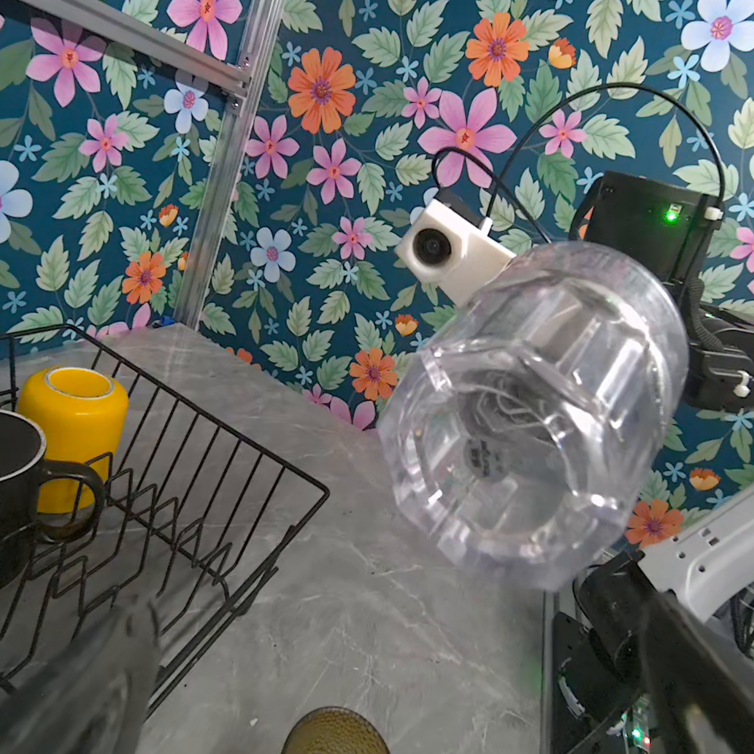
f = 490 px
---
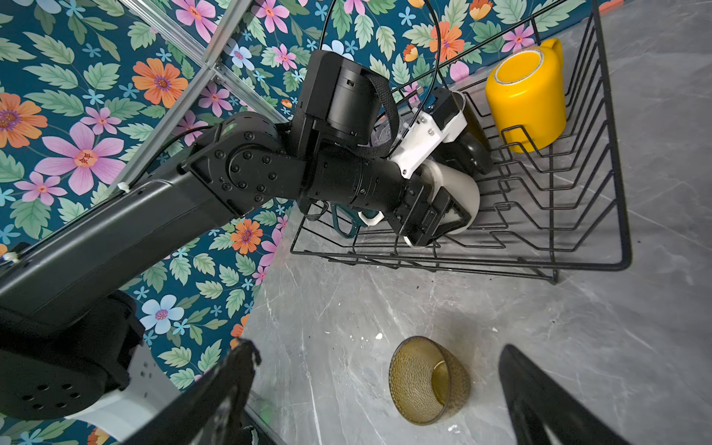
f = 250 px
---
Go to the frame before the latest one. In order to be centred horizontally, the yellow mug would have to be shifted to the right.
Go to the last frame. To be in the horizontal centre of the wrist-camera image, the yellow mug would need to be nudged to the left.
